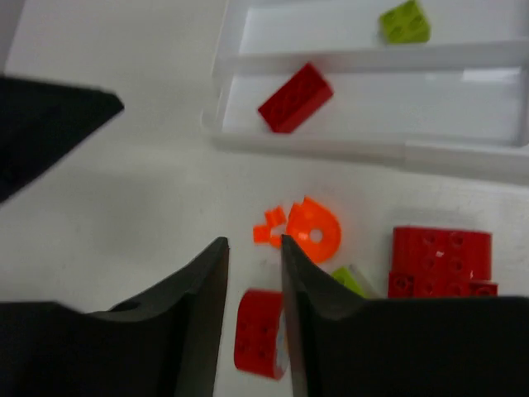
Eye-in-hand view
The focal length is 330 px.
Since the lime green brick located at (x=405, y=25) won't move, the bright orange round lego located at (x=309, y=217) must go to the right in the image to meet it.
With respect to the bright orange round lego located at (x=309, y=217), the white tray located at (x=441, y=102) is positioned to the right in the frame.
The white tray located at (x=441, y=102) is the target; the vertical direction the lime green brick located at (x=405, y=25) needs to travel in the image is down.
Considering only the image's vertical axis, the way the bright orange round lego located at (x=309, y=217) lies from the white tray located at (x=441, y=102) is down.
